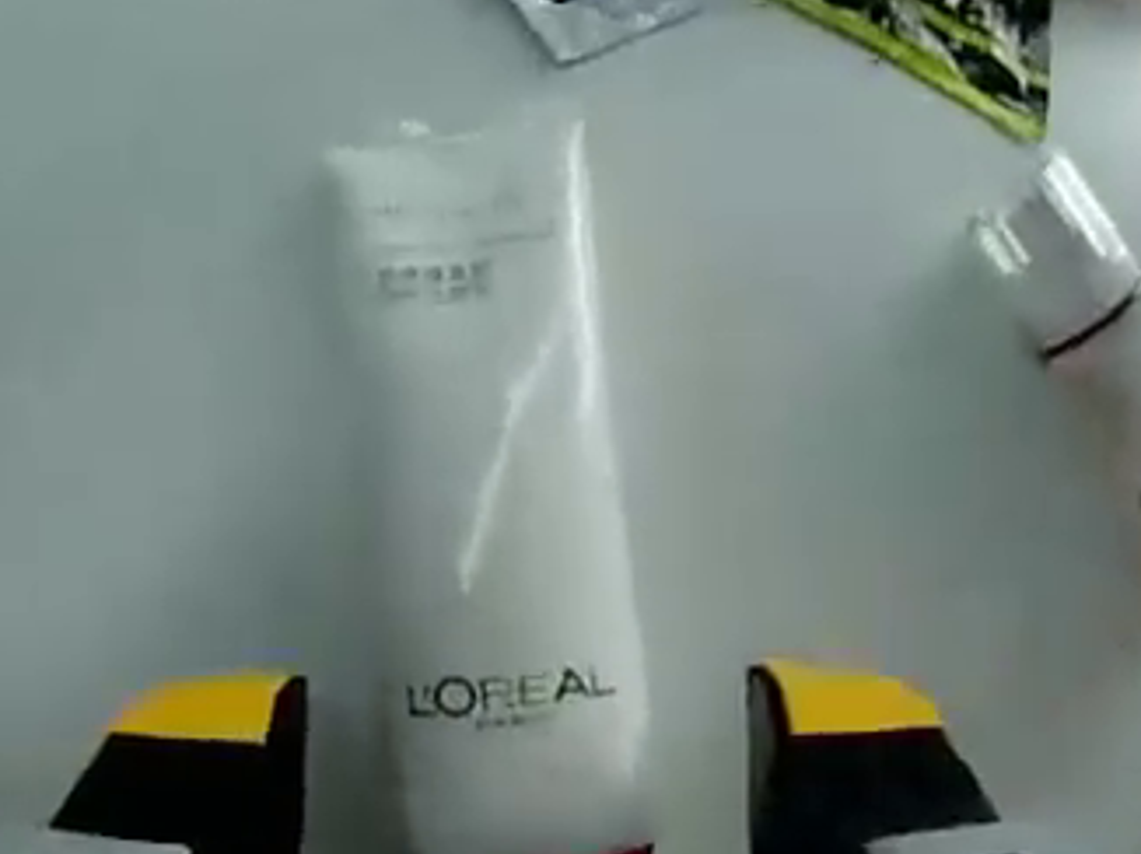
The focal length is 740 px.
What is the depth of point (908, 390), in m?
0.153
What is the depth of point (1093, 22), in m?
0.197
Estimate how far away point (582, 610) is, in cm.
11.9
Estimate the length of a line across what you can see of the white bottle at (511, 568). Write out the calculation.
Physical size ~ 4.3 cm
Opposite edges: (387, 581), (628, 556)
Size in the image = sqrt((628 - 387)**2 + (581 - 556)**2) = 242 px
